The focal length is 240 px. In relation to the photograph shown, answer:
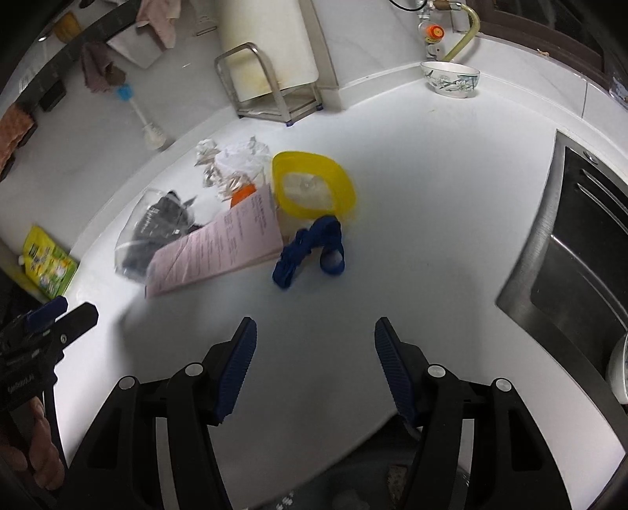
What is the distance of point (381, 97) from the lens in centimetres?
35.1

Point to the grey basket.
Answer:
(353,490)

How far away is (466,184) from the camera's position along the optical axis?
0.193m

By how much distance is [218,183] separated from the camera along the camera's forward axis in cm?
24.6

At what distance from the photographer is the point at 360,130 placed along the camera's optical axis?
0.292 metres

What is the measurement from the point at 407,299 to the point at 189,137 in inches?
21.38

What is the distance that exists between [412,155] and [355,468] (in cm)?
28.8

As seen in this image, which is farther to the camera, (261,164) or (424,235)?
(261,164)

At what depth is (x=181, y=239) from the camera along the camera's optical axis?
0.748 feet

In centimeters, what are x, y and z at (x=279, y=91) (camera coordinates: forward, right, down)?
(30.1, -5.7, -27.4)

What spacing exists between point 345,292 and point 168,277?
18.1 centimetres

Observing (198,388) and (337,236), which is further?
(337,236)

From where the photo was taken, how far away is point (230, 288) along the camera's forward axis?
0.647 ft

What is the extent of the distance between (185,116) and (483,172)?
0.557m

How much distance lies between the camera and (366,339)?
0.146 m

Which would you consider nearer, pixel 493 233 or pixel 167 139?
pixel 493 233

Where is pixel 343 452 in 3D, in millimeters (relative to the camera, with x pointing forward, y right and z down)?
(111, 16, 108)

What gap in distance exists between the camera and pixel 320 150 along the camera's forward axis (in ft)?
0.929
